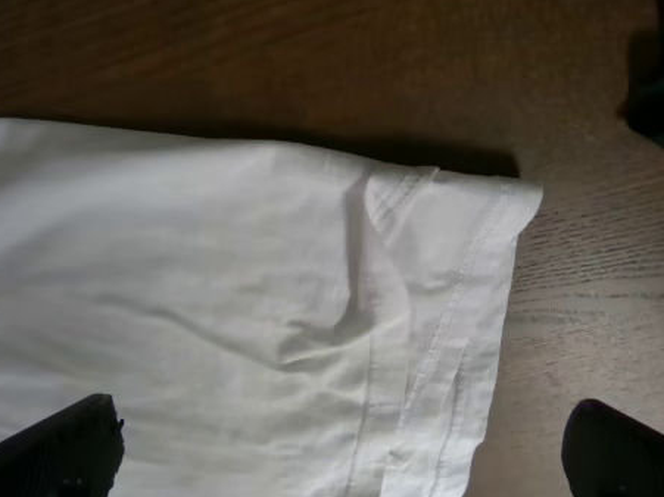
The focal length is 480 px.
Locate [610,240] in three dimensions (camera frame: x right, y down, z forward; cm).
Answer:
(13.6, -0.4, 22.9)

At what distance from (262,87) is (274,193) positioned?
47mm

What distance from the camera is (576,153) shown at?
0.701 ft

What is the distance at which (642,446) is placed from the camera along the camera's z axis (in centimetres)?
7.2

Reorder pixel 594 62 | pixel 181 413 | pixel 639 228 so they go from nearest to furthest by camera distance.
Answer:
1. pixel 594 62
2. pixel 639 228
3. pixel 181 413

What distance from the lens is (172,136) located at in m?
0.216

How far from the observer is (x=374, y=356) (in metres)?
0.254

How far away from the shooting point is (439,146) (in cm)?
21.5

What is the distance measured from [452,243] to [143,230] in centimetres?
14.9

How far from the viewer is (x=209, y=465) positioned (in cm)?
28.7

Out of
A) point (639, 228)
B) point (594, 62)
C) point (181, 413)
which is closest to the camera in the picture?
point (594, 62)

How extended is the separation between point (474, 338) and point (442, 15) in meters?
0.157

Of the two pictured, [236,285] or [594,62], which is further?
[236,285]

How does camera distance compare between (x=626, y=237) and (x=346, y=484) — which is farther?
(x=346, y=484)

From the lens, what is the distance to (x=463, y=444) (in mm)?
276

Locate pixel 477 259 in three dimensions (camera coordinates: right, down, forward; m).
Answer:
(0.072, 0.005, 0.234)

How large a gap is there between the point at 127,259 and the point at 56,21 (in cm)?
10.9

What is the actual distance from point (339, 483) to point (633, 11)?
0.284 metres

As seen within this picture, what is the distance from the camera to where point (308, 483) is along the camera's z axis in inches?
11.37

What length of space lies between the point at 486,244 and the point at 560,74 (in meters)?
0.082

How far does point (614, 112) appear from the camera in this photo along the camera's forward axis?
8.11 inches

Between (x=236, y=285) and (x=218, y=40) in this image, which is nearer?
(x=218, y=40)

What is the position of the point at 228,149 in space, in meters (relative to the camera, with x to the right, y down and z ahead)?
(-0.045, -0.044, 0.211)
